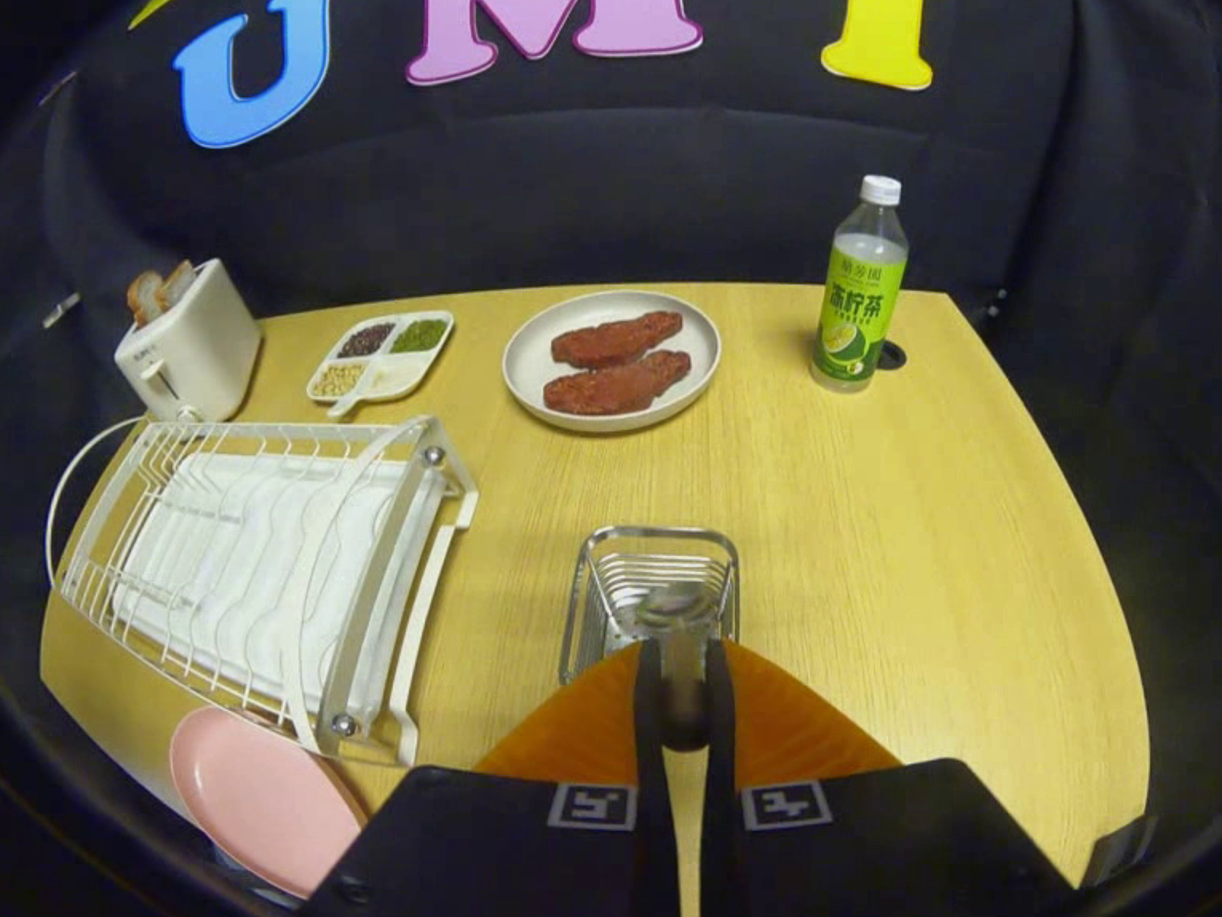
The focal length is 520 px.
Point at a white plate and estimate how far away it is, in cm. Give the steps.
Position in the image: (622, 302)
Opposite edges: (503, 361), (718, 361)
Span in the image = 718 − 503 = 215 px
Real span ≈ 19.7 cm
Distance = focal length × real span / span in the image = 520 × 19.7 / 215 = 47.6 cm
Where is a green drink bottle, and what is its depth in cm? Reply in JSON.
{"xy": [871, 246], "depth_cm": 34.9}
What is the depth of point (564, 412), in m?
0.416
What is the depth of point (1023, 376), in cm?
78.9
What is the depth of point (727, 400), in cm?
44.6
